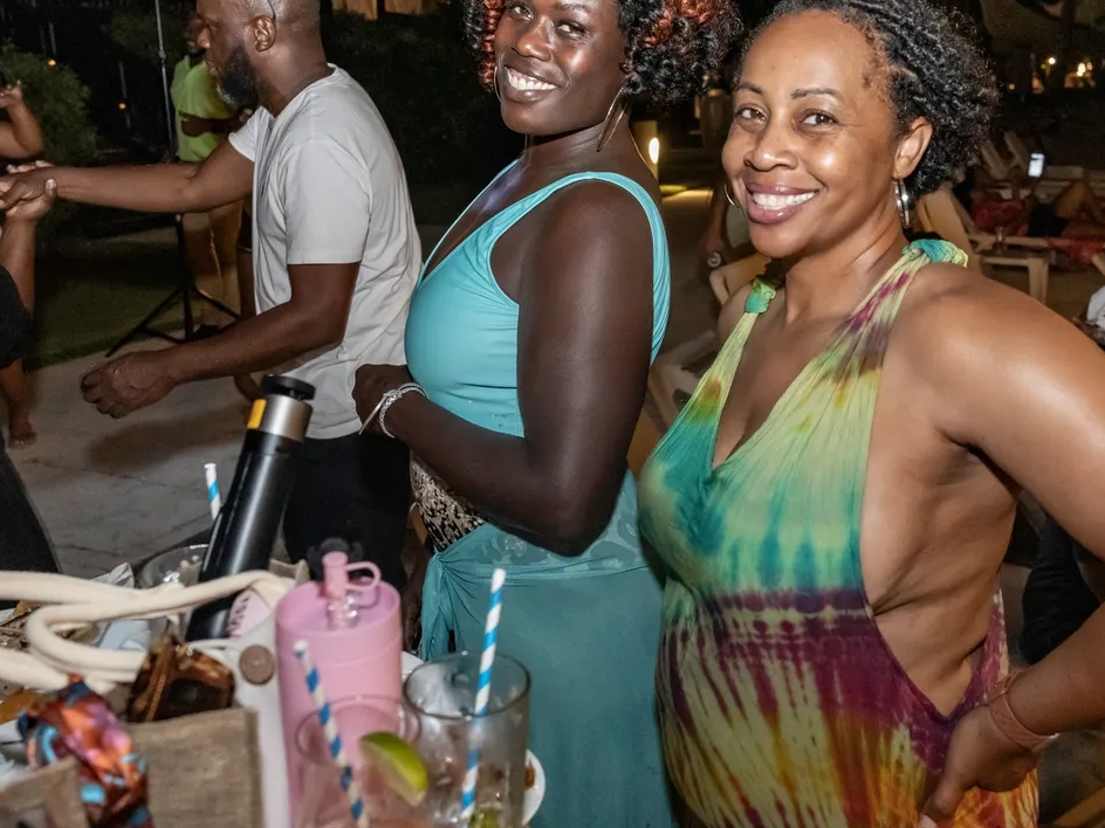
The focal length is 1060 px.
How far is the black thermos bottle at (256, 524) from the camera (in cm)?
130.6
